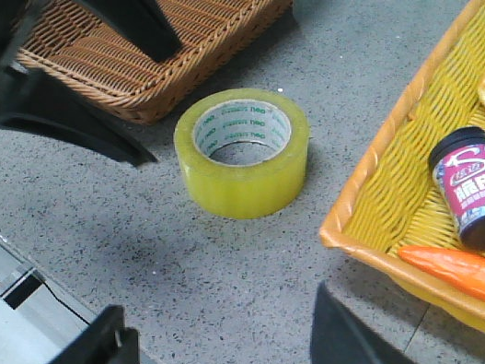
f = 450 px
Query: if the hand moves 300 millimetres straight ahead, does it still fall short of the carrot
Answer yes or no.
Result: no
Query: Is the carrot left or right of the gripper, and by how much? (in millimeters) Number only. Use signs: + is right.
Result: 162
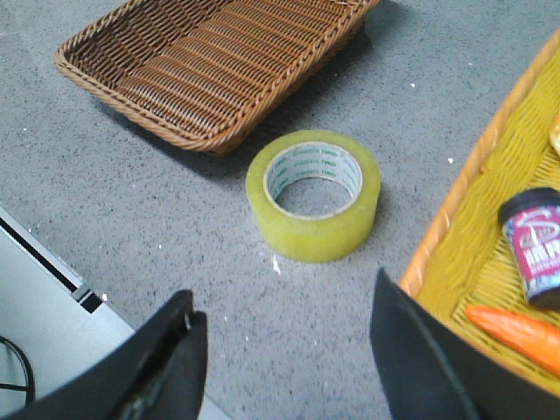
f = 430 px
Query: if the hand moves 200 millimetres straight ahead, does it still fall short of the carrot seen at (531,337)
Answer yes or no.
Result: no
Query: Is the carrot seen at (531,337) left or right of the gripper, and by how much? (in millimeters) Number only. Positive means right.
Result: 160
